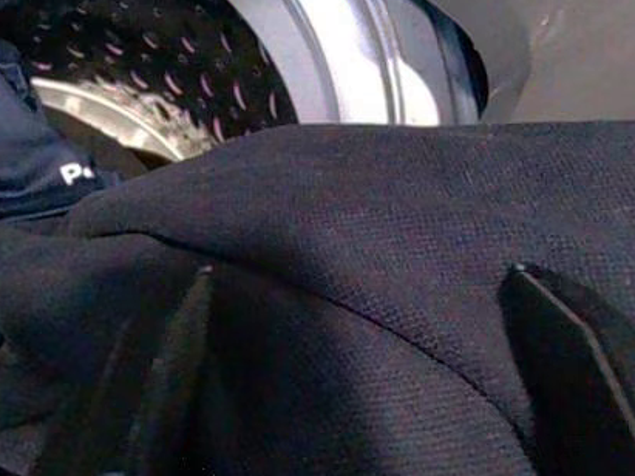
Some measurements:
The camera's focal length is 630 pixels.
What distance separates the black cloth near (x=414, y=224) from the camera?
11.3 centimeters.

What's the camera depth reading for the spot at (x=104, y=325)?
11.9 centimeters.

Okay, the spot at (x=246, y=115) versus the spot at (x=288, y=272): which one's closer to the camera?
The spot at (x=288, y=272).

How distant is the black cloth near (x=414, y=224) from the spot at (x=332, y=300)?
2.2 centimeters.

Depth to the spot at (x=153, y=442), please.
7.2 centimeters.

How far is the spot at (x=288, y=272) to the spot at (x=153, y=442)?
4.1 centimeters.

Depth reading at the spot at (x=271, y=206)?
12.1 centimeters.

